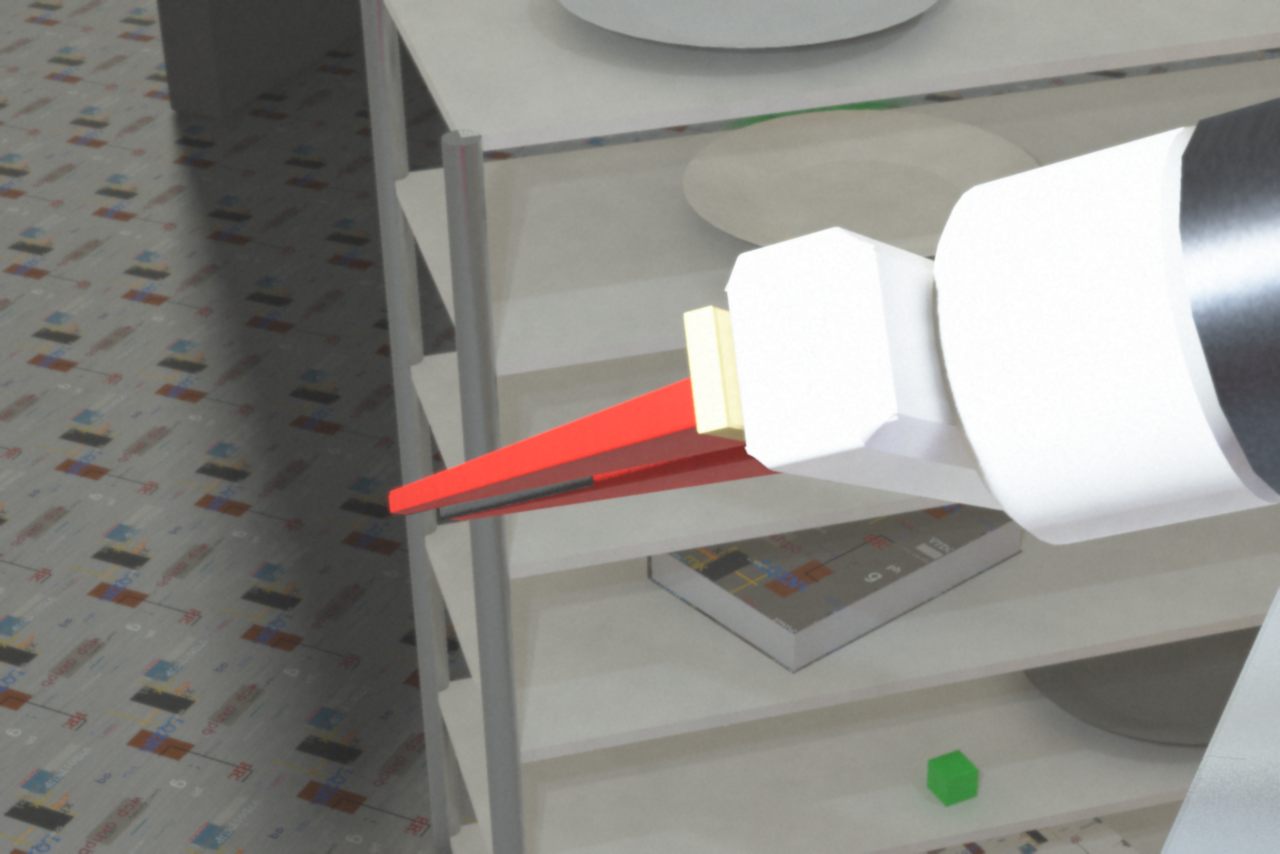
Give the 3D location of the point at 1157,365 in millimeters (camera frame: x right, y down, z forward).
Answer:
(75, -9, 347)

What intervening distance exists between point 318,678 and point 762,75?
85.6 cm

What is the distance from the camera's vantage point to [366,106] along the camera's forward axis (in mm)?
3041

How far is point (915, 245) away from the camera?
1.40 metres

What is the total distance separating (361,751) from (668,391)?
5.055 feet

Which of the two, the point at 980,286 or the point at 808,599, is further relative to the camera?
the point at 808,599

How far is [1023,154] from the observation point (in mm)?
1482

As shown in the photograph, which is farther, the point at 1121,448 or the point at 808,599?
the point at 808,599

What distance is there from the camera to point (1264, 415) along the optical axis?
0.34m

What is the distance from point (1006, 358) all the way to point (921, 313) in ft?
0.05

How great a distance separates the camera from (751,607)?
1517 mm

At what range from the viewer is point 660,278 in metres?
1.39

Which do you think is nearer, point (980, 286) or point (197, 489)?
point (980, 286)

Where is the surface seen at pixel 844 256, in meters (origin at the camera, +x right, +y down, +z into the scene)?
(0.030, -0.025, 0.356)

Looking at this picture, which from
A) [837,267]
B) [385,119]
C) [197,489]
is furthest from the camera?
[197,489]

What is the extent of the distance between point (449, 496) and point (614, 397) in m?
1.11

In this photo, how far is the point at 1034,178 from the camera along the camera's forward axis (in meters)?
0.37

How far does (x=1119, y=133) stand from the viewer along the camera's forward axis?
5.097 ft

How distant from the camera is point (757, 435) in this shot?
1.180 ft

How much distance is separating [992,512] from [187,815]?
671 mm

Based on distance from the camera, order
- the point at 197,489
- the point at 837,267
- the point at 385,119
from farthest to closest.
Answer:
the point at 197,489 > the point at 385,119 > the point at 837,267

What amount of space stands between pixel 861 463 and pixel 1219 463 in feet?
0.17

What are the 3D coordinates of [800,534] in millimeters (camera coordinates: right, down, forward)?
(106, 71, 1583)
